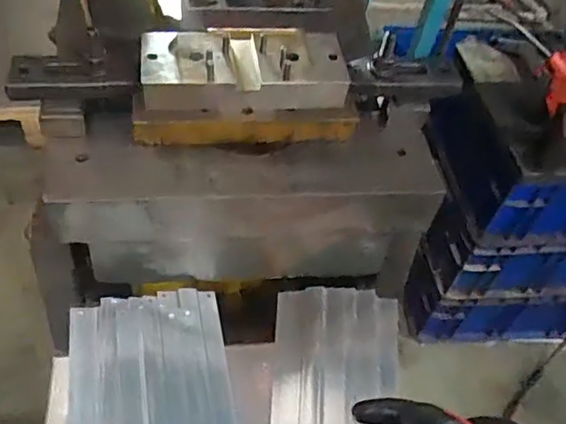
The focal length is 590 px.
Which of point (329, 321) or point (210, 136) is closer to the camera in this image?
point (210, 136)

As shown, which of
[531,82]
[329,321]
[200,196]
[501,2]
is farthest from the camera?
[501,2]

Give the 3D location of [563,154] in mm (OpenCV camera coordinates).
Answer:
(363, -75, 788)

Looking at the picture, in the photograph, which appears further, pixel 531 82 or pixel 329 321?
pixel 531 82

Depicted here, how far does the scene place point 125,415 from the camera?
1.638 ft

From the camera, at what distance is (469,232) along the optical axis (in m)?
0.985

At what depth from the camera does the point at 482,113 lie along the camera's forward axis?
864 millimetres

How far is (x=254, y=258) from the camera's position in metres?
0.638

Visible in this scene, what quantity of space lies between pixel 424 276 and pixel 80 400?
77.4 cm

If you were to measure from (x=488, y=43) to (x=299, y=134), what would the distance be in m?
0.590

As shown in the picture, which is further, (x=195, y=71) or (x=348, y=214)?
(x=348, y=214)

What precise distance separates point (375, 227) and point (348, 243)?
0.036m

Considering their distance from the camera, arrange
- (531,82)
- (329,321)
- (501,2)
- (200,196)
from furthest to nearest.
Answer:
(501,2) > (531,82) > (329,321) > (200,196)

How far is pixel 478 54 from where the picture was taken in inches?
38.08

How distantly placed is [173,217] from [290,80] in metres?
0.162

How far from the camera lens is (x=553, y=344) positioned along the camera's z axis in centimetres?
124.4

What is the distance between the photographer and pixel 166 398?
517 millimetres

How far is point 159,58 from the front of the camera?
526mm

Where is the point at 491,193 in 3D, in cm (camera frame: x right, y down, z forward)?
(31.0, -2.7, 90.0)

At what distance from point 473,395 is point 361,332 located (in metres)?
0.617

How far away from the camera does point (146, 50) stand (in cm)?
53.0

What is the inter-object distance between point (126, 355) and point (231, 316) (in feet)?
1.978

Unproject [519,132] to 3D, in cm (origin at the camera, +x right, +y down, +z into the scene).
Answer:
(30.8, -10.4, 79.0)
